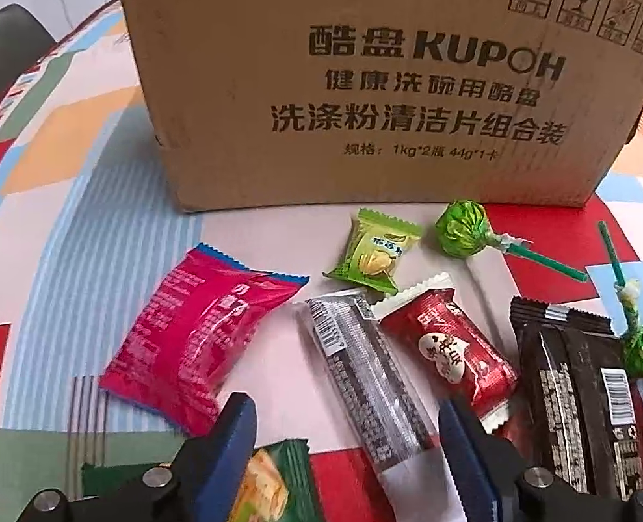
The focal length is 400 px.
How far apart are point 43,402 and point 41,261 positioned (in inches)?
3.38

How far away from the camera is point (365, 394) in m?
0.128

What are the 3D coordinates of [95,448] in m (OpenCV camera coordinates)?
(-0.090, 0.070, 0.125)

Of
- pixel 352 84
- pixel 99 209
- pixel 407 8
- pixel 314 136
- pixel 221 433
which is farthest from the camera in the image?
pixel 99 209

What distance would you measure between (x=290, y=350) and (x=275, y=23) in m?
0.121

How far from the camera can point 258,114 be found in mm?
153

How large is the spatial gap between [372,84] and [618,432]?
160 millimetres

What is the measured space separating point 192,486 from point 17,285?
0.584ft

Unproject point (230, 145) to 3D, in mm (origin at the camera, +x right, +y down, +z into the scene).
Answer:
(-39, -50, 164)

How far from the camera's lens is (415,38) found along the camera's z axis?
12.7cm

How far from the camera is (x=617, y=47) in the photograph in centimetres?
11.6

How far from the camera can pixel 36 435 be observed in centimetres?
12.5

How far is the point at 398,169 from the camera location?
180 mm

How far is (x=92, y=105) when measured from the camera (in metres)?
0.294

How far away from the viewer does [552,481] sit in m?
0.065

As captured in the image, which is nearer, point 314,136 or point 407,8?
point 407,8

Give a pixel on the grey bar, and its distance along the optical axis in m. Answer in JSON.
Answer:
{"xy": [371, 378], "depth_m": 0.131}

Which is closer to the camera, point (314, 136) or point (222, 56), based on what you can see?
point (222, 56)
